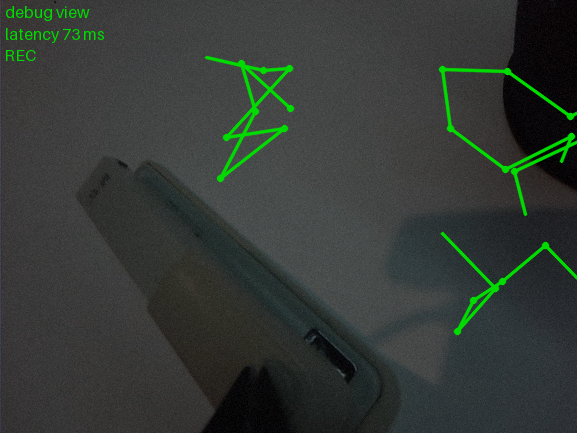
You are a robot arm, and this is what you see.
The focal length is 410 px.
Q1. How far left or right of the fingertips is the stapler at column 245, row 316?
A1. Estimate: 0.5 centimeters to the left.

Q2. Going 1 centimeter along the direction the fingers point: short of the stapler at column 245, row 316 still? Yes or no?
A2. yes

